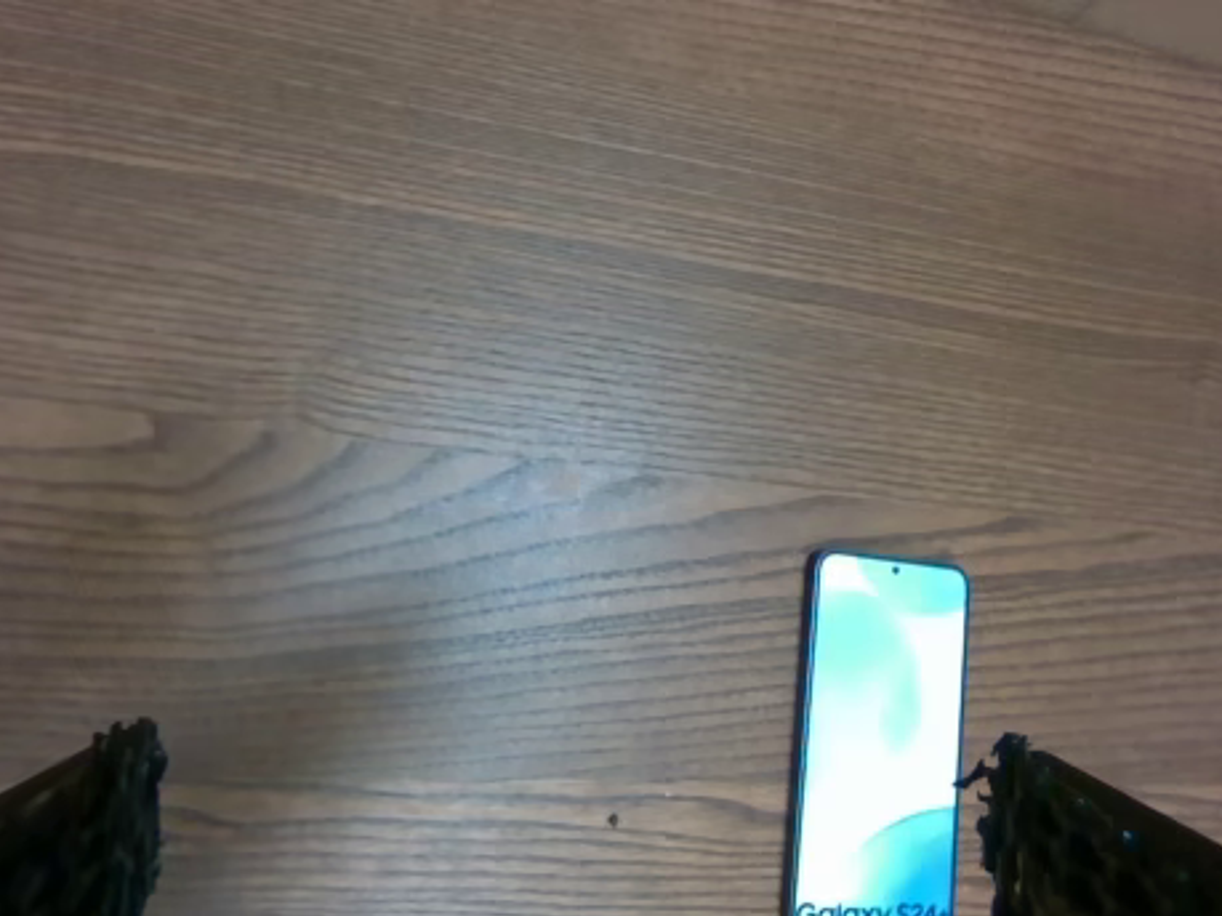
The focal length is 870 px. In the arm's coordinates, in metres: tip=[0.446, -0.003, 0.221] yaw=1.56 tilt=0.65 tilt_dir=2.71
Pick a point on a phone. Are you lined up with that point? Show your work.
Phone: pixel (874, 842)
Where the gripper would land if it went straight down: (390, 652)
Error right in the picture ≈ 0.193 m
Error up in the picture ≈ -0.077 m
Picture right, in the arm's axes = (cos(yaw), sin(yaw)) = (cos(1.56), sin(1.56)) = (0.011, 1.000)
Picture up, in the arm's axes = (-sin(yaw), cos(yaw)) = (-1.000, 0.011)
Move = error right × picture right + error up × picture up = 0.193 × (0.011, 1.000) + (-0.077) × (-1.000, 0.011) = (0.079, 0.192) m
Target = tip + move = (0.446, -0.003) + (0.079, 0.192) = (0.525, 0.189) m
Length of the move = √(0.079² + 0.192²) = 0.208 m
Lined up (within 0.02 m)? 0.208 ≥ 0.02, so no
